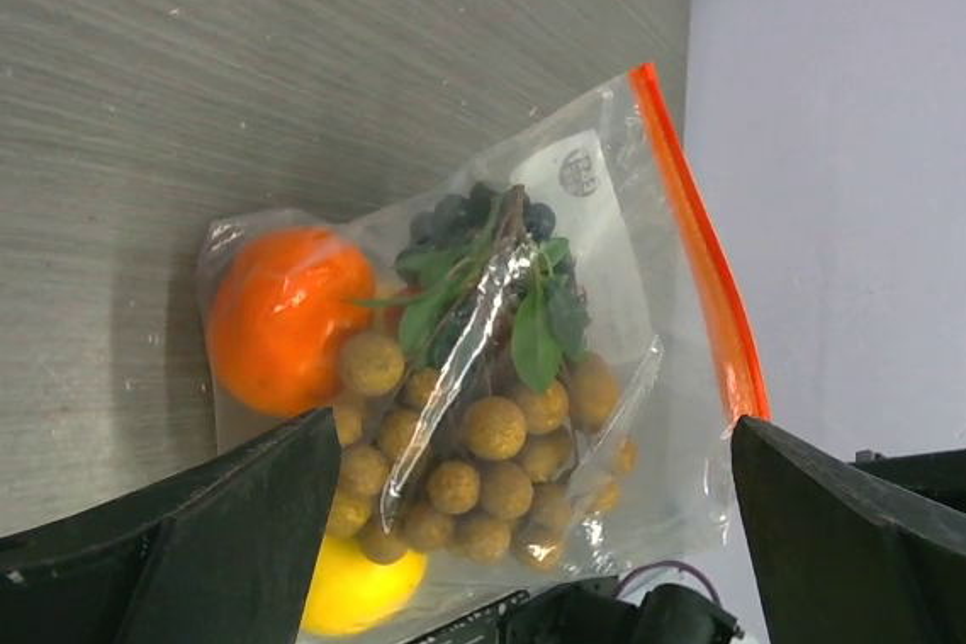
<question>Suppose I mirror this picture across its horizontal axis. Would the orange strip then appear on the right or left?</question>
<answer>Right.</answer>
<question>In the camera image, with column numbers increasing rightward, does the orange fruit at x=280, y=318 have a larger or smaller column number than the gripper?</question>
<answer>Smaller.</answer>
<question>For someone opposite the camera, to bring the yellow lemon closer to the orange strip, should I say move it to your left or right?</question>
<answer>Left.</answer>
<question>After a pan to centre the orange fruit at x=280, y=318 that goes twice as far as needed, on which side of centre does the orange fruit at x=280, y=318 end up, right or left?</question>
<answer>Right.</answer>
